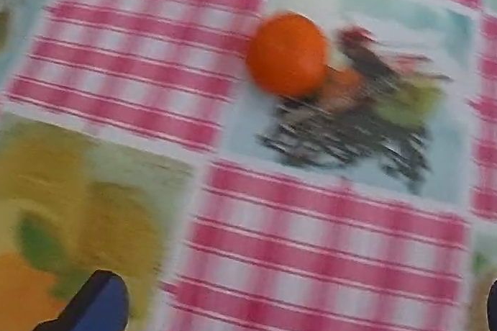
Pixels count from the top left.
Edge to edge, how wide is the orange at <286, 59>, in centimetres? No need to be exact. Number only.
4
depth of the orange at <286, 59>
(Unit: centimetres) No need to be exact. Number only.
19
